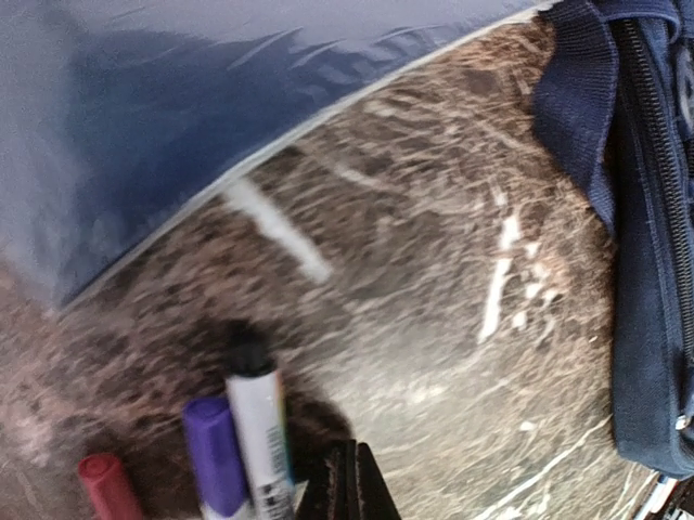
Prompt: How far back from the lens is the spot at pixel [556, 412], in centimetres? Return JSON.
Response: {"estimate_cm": 12.7}

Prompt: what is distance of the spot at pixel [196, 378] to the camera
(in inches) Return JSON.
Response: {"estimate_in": 3.1}

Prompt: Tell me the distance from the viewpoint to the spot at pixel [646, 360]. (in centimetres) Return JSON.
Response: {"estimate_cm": 11.1}

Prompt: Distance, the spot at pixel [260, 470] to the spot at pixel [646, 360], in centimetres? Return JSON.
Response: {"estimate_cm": 14.8}

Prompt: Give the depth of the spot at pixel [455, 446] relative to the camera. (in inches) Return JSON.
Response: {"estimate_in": 4.3}

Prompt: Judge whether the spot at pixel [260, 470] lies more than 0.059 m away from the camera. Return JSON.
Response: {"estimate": true}

